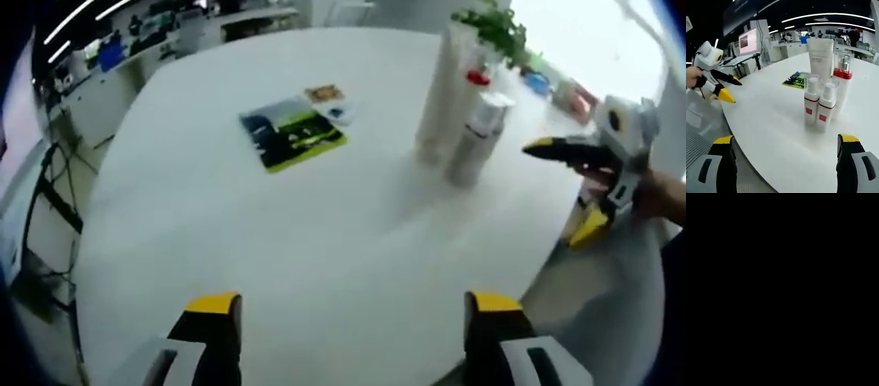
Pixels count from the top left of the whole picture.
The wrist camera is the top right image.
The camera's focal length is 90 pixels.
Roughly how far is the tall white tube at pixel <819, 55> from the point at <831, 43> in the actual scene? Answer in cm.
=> Just about 3.7 cm.
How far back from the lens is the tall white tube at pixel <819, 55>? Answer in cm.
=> The depth is 15.9 cm.
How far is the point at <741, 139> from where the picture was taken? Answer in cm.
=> 20.5 cm, roughly.
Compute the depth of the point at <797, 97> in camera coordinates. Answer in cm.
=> It's 30.8 cm away.
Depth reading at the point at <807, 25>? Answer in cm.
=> Its depth is about 375.5 cm.
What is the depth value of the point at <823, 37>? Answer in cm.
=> About 373.1 cm.
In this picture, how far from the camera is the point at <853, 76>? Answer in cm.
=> Somewhere near 36.1 cm.
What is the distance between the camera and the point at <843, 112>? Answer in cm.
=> About 21.1 cm.
